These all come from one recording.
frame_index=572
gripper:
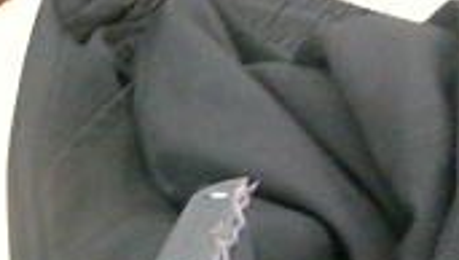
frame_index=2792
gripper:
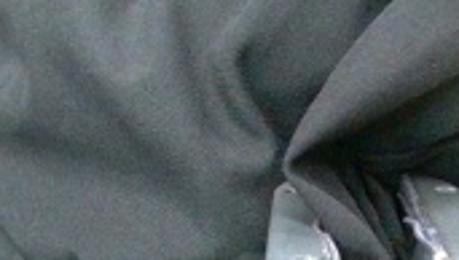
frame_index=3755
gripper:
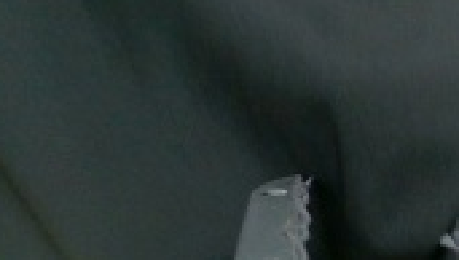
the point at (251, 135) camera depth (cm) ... 14
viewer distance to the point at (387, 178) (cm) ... 10
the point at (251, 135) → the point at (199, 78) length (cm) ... 2
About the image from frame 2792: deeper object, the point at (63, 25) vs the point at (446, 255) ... point at (63, 25)
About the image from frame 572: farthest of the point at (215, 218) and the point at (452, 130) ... point at (452, 130)
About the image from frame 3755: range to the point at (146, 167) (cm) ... 16
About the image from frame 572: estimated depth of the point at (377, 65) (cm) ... 17
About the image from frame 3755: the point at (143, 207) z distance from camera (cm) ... 16
